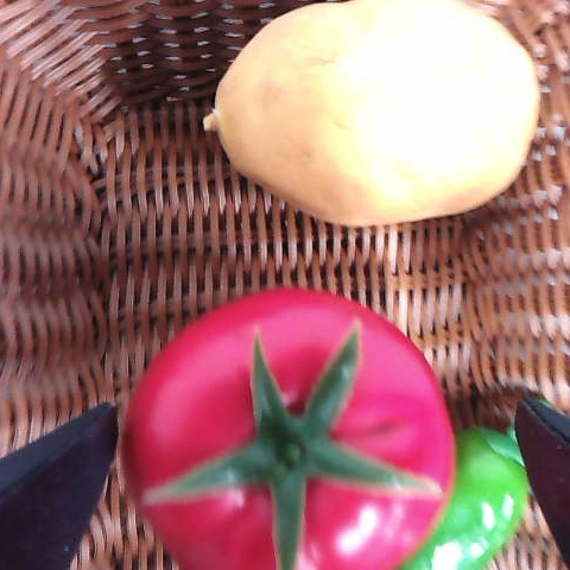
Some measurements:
[request] sideways offset the green pepper located at (476,504) vs gripper
Options: left 4.7 cm | right 4.7 cm
[reply] right 4.7 cm
[request] In this wrist-cam shot, is the orange-yellow fruit located at (387,107) on the left or the right side of the fingers?
Options: left | right
[reply] right
[request] what is distance of the orange-yellow fruit located at (387,107) to the camera
Options: 13.5 cm | 2.3 cm | 7.5 cm | 4.1 cm
[reply] 13.5 cm
